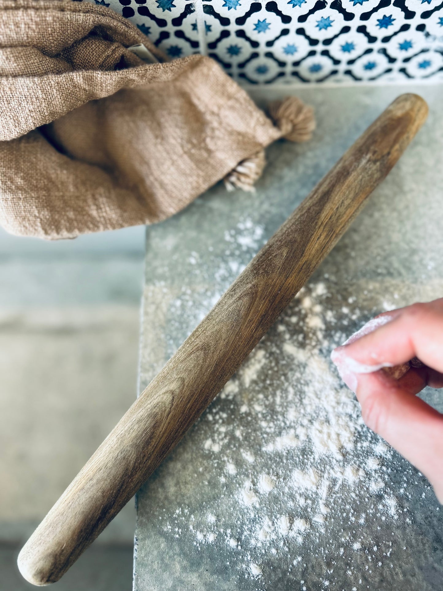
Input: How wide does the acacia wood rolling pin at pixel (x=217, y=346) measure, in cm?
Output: Close to 3.3 cm.
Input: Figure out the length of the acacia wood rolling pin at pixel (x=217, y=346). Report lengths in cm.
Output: I make the acacia wood rolling pin at pixel (x=217, y=346) about 38.0 cm.
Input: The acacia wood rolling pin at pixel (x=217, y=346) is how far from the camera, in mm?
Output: 314 mm from the camera.
